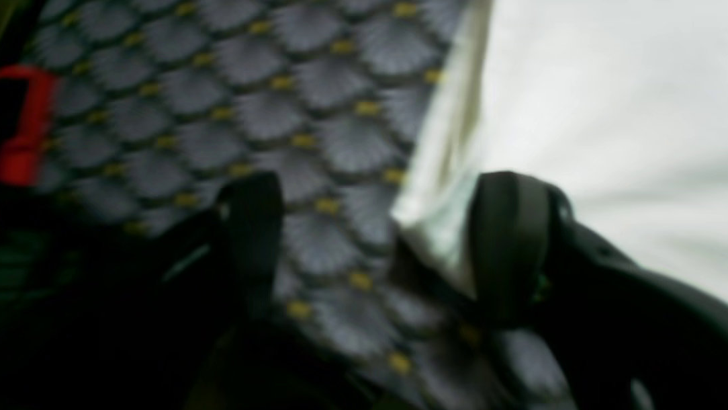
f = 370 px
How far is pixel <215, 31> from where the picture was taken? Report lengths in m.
It's about 0.164 meters away.

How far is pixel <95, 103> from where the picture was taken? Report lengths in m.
It's about 0.177 meters away.

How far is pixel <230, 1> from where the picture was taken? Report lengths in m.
It's about 0.164 meters away.

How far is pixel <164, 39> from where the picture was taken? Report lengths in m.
It's about 0.171 meters away.

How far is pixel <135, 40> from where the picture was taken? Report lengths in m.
It's about 0.176 meters away.

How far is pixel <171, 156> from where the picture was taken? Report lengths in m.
It's about 0.160 meters away.

